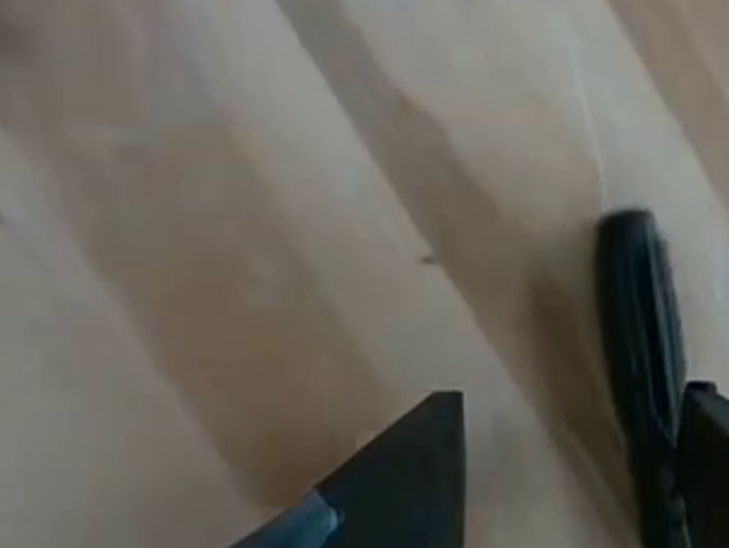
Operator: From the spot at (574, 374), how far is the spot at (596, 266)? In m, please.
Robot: 0.017 m
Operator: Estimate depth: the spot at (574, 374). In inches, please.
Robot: 4.7 in
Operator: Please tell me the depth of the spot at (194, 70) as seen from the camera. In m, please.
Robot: 0.120 m
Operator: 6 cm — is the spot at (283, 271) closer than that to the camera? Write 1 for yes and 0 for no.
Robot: 0
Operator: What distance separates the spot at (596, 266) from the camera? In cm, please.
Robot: 11.7 cm
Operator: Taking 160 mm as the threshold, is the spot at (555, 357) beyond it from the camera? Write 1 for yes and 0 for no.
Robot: 0
